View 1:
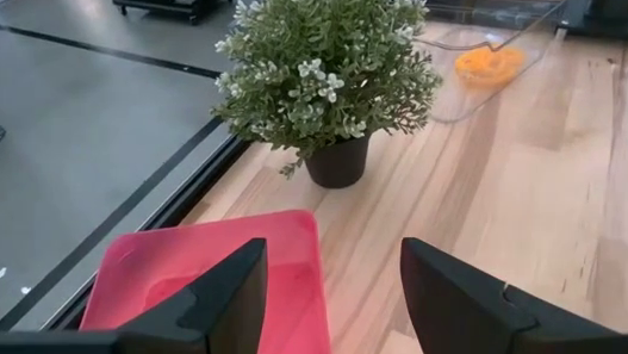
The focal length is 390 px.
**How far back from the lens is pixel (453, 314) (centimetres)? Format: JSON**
{"estimate_cm": 7.6}

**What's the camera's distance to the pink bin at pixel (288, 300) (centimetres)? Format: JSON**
{"estimate_cm": 35.7}

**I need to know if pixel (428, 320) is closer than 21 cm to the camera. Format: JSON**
{"estimate": true}

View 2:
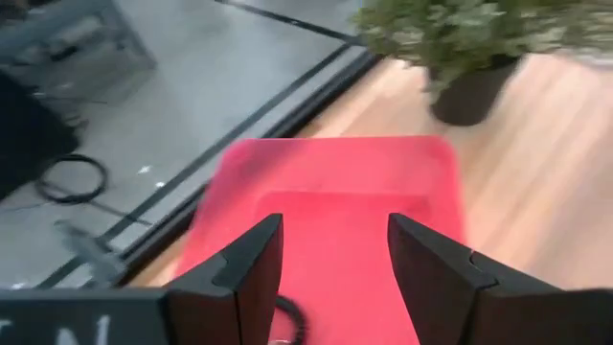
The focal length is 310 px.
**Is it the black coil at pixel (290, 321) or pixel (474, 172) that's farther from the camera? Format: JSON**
{"estimate": "pixel (474, 172)"}

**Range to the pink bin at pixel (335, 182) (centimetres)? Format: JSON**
{"estimate_cm": 30.3}

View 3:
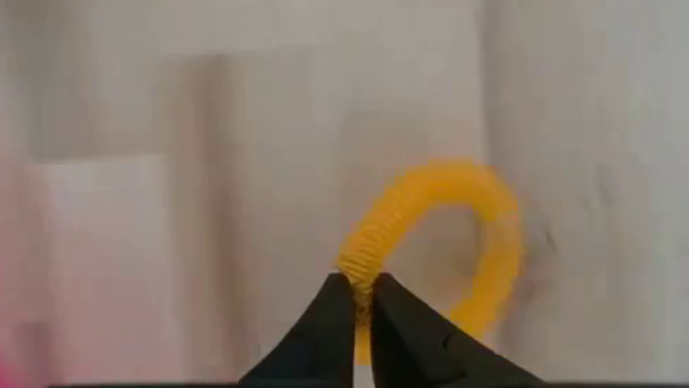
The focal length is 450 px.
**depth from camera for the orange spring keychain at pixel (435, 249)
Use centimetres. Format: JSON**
{"estimate_cm": 13.2}

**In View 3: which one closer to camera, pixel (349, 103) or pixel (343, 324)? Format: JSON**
{"estimate": "pixel (343, 324)"}

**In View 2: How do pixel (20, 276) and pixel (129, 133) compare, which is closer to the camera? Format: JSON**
{"estimate": "pixel (20, 276)"}

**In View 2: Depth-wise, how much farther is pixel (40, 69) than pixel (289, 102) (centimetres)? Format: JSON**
{"estimate_cm": 41.1}

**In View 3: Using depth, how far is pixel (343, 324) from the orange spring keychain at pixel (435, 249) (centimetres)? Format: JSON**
{"estimate_cm": 6.2}

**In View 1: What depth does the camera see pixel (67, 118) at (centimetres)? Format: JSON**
{"estimate_cm": 225.0}

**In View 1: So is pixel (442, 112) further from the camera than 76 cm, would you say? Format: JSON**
{"estimate": false}

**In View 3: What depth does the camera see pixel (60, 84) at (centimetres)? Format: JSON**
{"estimate_cm": 13.2}

